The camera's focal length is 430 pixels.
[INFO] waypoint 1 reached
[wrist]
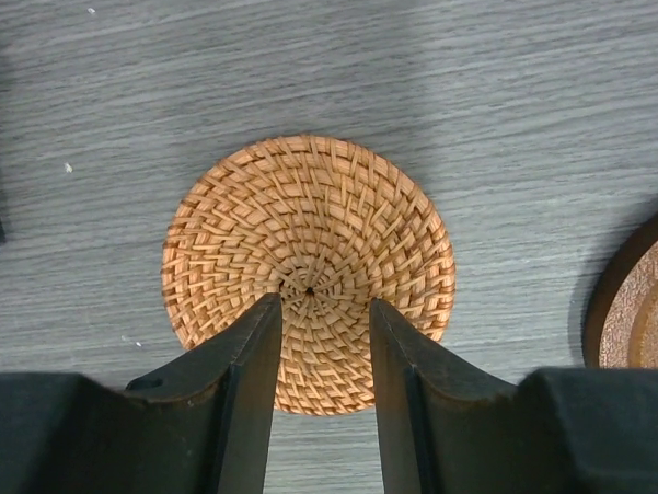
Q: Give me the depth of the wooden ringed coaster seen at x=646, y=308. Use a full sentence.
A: The estimated depth of the wooden ringed coaster seen at x=646, y=308 from the camera is 14.1 centimetres.
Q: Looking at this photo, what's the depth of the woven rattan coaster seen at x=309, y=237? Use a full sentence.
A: Seen from the camera, the woven rattan coaster seen at x=309, y=237 lies at a depth of 14.8 centimetres.
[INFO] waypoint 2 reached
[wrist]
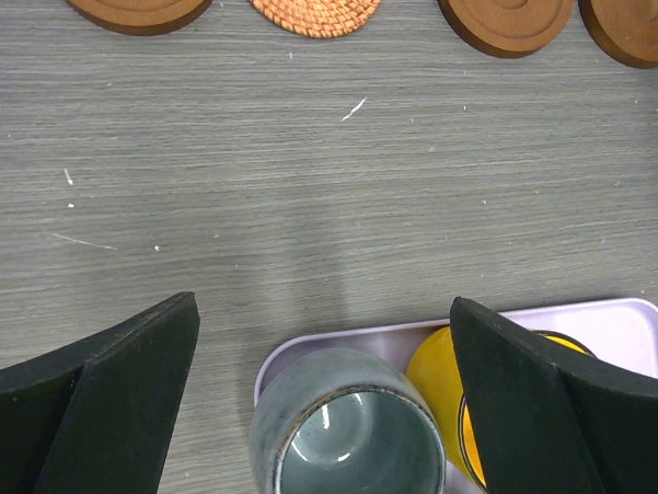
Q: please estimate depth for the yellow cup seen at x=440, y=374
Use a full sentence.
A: Seen from the camera, the yellow cup seen at x=440, y=374 lies at a depth of 23.0 centimetres.
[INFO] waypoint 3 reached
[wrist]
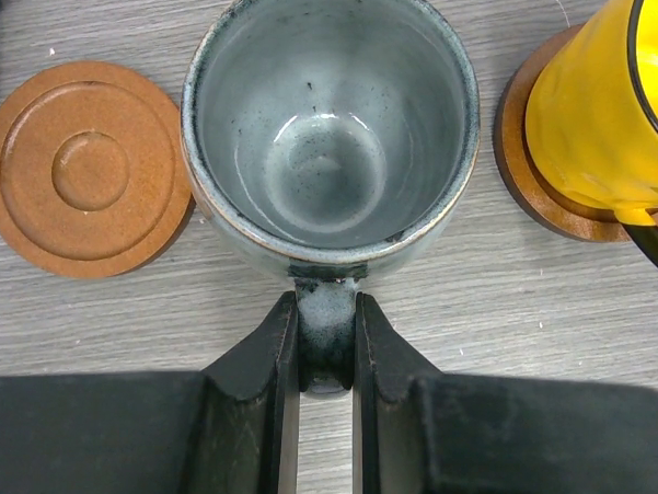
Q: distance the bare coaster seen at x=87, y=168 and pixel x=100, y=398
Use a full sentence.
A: The bare coaster seen at x=87, y=168 and pixel x=100, y=398 sit about 22.1 centimetres from each other.
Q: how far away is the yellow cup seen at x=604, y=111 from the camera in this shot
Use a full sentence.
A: The depth of the yellow cup seen at x=604, y=111 is 14.3 centimetres.
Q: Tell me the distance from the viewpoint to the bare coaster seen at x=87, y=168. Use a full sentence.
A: The bare coaster seen at x=87, y=168 sits 22.0 centimetres from the camera.
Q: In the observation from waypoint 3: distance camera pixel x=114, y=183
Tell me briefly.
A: Pixel x=114, y=183 has a depth from the camera of 21.9 centimetres.
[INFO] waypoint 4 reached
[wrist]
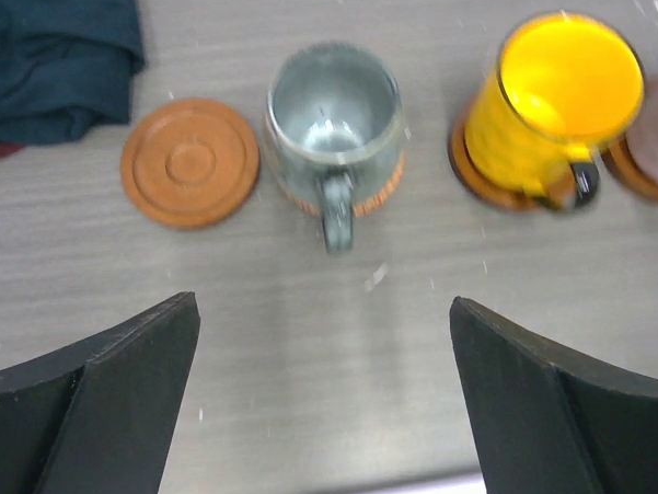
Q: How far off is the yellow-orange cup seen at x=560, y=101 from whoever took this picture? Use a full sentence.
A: The yellow-orange cup seen at x=560, y=101 sits 30.3 centimetres from the camera.
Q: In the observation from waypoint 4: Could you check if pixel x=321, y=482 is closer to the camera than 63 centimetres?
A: yes
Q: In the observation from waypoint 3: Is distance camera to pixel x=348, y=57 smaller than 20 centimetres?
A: yes
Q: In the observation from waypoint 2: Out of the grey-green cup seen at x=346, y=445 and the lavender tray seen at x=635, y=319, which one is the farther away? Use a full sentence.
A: Of the two, the grey-green cup seen at x=346, y=445 and the lavender tray seen at x=635, y=319, the farther is the lavender tray.
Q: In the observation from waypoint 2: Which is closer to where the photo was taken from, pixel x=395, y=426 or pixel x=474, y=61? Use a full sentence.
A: Between pixel x=395, y=426 and pixel x=474, y=61, the one closer to the camera is pixel x=395, y=426.
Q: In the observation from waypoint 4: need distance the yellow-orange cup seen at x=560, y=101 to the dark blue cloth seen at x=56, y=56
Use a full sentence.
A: The yellow-orange cup seen at x=560, y=101 and the dark blue cloth seen at x=56, y=56 sit about 38.0 centimetres from each other.
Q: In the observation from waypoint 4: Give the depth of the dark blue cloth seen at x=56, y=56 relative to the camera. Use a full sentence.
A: The estimated depth of the dark blue cloth seen at x=56, y=56 from the camera is 33.4 centimetres.
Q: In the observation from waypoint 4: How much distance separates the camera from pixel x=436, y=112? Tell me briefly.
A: From the lens, pixel x=436, y=112 is about 35.8 centimetres away.
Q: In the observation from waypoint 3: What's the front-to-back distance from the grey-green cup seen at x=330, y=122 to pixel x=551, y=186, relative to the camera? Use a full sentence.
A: With the grey-green cup seen at x=330, y=122 set to zero depth, pixel x=551, y=186 sits at 5.1 centimetres.
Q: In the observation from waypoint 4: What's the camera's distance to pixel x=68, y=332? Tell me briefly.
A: The camera is separated from pixel x=68, y=332 by 31.4 centimetres.
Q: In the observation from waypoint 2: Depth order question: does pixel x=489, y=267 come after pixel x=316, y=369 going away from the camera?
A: yes
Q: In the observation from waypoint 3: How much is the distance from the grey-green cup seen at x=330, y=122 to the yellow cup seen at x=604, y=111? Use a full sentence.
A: The estimated distance from the yellow cup seen at x=604, y=111 to the grey-green cup seen at x=330, y=122 is 9.3 centimetres.
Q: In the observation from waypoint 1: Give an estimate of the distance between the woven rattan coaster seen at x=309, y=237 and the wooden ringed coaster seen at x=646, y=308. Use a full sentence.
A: The segment joining the woven rattan coaster seen at x=309, y=237 and the wooden ringed coaster seen at x=646, y=308 has a length of 11.5 centimetres.
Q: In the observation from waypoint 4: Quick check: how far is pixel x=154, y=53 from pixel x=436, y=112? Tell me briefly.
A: The distance of pixel x=154, y=53 from pixel x=436, y=112 is about 24.9 centimetres.
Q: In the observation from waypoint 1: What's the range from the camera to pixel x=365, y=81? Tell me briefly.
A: The range from the camera to pixel x=365, y=81 is 14.1 centimetres.
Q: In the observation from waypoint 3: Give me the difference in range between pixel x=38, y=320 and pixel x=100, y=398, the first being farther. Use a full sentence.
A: Measured from the camera, pixel x=38, y=320 sits behind pixel x=100, y=398 by 19.0 centimetres.
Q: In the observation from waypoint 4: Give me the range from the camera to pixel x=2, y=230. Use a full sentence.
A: Seen from the camera, pixel x=2, y=230 lies at a depth of 33.5 centimetres.
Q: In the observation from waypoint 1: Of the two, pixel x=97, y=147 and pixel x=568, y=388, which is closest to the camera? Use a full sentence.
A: Of pixel x=97, y=147 and pixel x=568, y=388, the shallower in depth is pixel x=568, y=388.
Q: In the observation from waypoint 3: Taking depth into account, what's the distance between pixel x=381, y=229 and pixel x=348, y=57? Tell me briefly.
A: distance from pixel x=381, y=229 to pixel x=348, y=57 is roughly 5.6 centimetres
